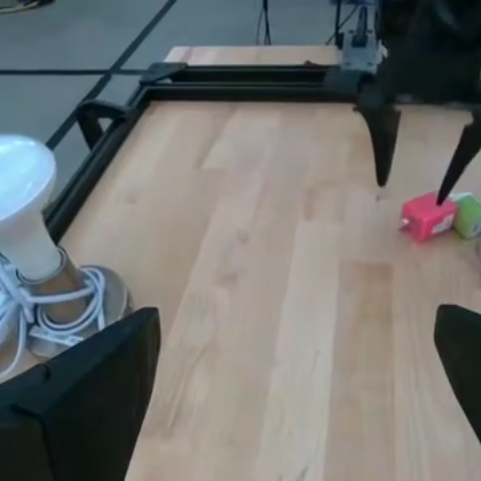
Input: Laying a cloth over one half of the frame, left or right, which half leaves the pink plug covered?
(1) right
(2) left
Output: 1
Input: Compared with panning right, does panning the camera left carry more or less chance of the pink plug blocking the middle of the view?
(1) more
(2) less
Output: 2
